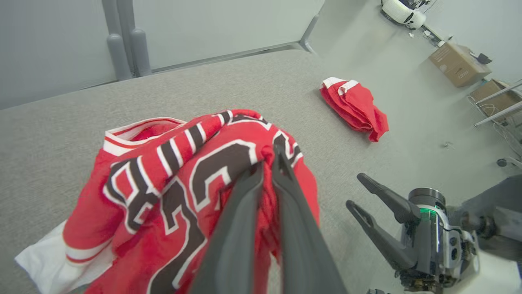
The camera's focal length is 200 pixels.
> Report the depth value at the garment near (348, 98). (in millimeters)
about 409 mm
